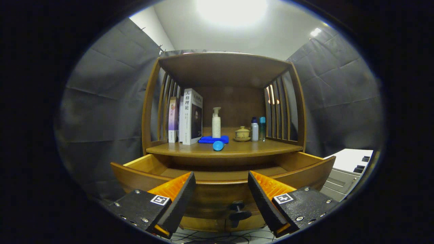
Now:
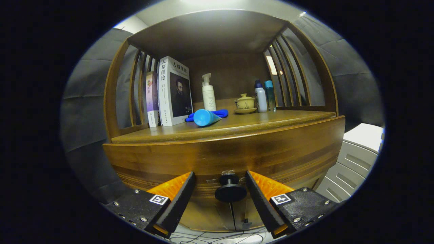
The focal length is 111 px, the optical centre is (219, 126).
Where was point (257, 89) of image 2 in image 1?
[253, 124]
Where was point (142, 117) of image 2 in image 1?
[163, 133]
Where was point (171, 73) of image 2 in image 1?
[192, 104]
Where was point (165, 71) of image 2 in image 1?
[188, 102]
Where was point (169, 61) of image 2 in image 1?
[192, 94]
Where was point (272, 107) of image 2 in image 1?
[263, 137]
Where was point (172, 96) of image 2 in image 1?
[191, 123]
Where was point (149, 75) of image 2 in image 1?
[173, 100]
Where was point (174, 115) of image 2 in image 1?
[191, 137]
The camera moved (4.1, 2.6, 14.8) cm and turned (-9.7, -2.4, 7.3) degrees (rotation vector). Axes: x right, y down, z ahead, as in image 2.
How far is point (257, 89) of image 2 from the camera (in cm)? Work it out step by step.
Same point in image 1: (253, 124)
Lens distortion: too large to triangulate
Estimated depth ≈ 37.6 cm
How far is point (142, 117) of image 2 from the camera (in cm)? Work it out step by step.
Same point in image 1: (163, 133)
Lens distortion: too large to triangulate
Estimated depth ≈ 30.9 cm
